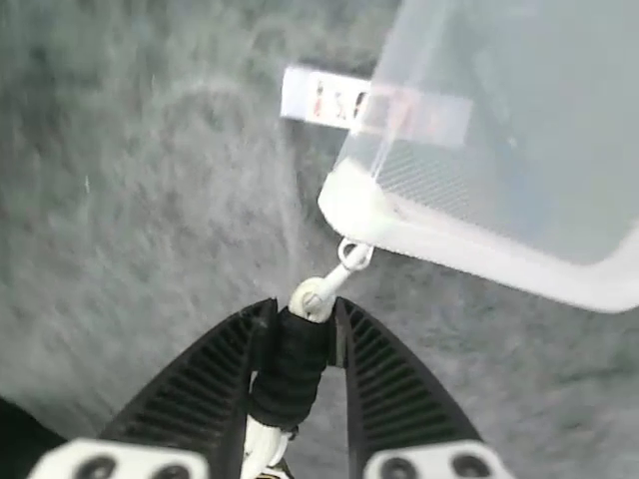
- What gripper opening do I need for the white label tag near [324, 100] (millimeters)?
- ~17 mm
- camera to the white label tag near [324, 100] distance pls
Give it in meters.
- ~0.155 m
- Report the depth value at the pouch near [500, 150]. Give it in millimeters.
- ~161 mm
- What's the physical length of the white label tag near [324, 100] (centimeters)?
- ~6.6 cm
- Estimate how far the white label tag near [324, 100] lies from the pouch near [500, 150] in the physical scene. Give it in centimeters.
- ~6.5 cm
